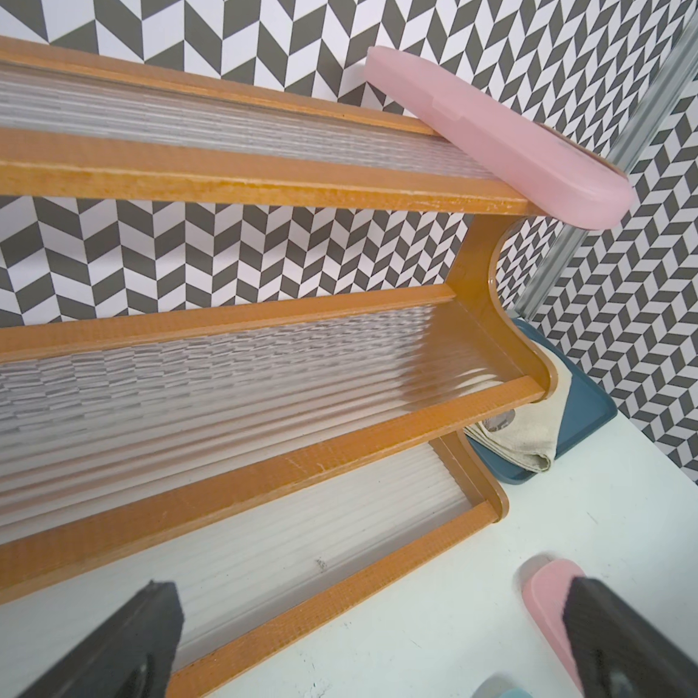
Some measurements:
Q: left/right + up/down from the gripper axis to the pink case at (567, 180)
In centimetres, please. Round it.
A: Move 11 centimetres to the right and 7 centimetres up to align with the pink case at (567, 180).
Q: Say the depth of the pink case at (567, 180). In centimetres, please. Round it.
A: About 21 centimetres from the camera.
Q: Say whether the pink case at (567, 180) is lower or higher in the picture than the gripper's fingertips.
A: The pink case at (567, 180) is higher in the picture.
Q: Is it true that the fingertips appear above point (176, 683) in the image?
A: Yes.
